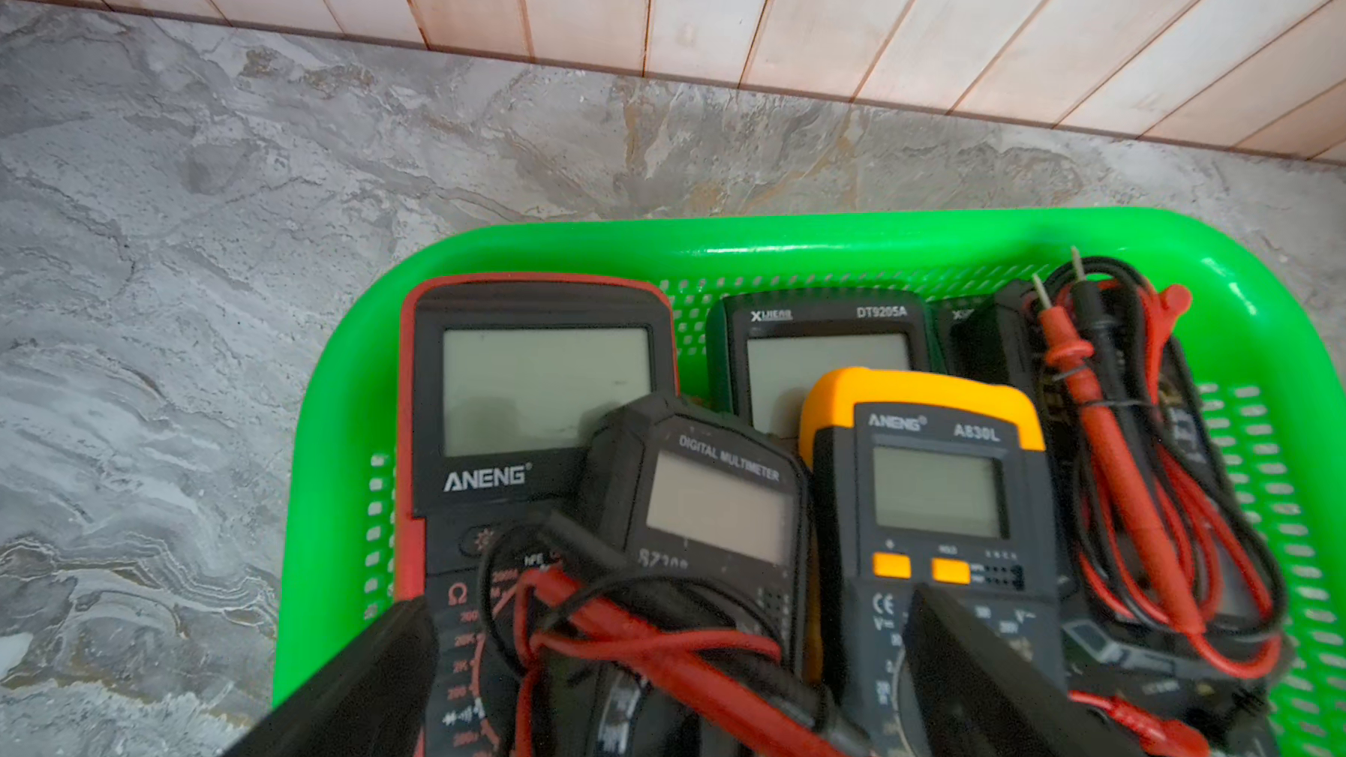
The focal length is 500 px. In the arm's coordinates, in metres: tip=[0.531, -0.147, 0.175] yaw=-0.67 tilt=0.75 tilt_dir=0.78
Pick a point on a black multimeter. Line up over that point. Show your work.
Black multimeter: pixel (715, 508)
Spot straight below the gripper: (662, 596)
Offset right in the picture ≈ 0.016 m
Offset up in the picture ≈ 0.015 m
Picture right, in the arm's axes = (cos(yaw), sin(yaw)) = (cos(-0.67), sin(-0.67)) = (0.784, -0.621)
Picture up, in the arm's axes = (-sin(yaw), cos(yaw)) = (0.621, 0.784)
Move = offset right * picture right + offset up * picture up = 0.016 * (0.784, -0.621) + 0.015 * (0.621, 0.784) = (0.022, 0.002) m
Goal = tip + move = (0.531, -0.147) + (0.022, 0.002) = (0.553, -0.145) m
Distance to move = sqrt(0.022^2 + 0.002^2) = 0.022 m
Lined up to begin with (within 0.02 m)? 0.022 >= 0.02, so no
